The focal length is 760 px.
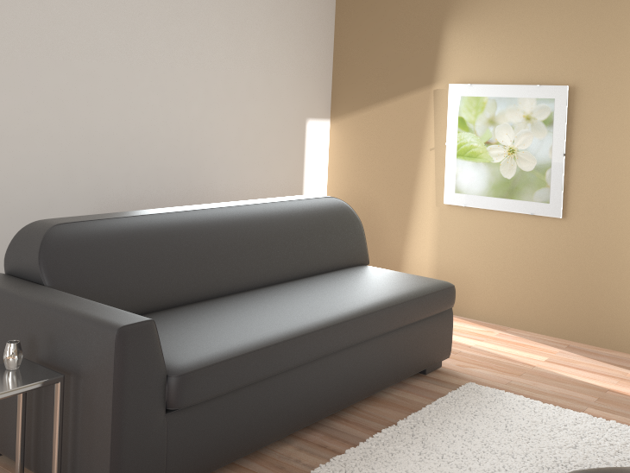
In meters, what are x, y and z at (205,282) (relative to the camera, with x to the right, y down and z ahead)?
(-0.48, 0.20, 3.42)

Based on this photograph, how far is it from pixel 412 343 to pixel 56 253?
5.77 feet

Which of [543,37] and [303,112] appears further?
[303,112]

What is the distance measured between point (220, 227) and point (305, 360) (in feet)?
2.79

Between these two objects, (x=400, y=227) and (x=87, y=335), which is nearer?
(x=87, y=335)

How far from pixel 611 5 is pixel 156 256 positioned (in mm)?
3036

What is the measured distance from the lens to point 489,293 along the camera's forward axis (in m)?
5.07

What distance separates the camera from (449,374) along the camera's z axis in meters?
4.08

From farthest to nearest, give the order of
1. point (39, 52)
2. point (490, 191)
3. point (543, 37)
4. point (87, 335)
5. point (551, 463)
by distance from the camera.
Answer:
point (490, 191), point (543, 37), point (39, 52), point (551, 463), point (87, 335)

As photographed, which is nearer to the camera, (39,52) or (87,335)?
(87,335)

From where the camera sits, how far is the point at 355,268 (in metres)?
4.26

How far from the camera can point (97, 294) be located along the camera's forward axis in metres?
2.99

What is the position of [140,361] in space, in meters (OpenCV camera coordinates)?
(-0.54, 0.38, 2.44)

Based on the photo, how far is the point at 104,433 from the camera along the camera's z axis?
2427mm

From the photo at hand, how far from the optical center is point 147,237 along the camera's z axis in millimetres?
3267

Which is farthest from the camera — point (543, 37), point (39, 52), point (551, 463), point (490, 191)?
point (490, 191)

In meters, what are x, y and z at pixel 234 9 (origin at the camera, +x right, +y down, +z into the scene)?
(-0.52, -1.46, 4.75)

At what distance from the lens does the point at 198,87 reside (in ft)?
15.2

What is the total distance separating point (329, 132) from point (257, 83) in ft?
2.93

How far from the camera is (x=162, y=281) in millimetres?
3240

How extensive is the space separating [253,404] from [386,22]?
3.31 metres

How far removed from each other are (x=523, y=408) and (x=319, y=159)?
267 cm

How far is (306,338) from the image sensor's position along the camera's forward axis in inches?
121
